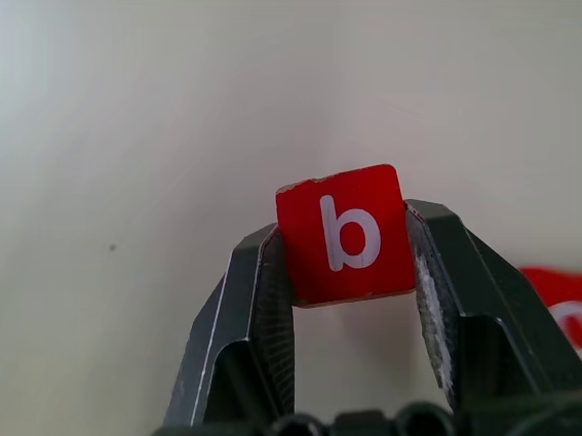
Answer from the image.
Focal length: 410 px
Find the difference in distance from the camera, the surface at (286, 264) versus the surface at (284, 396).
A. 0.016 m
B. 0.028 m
B. 0.028 m
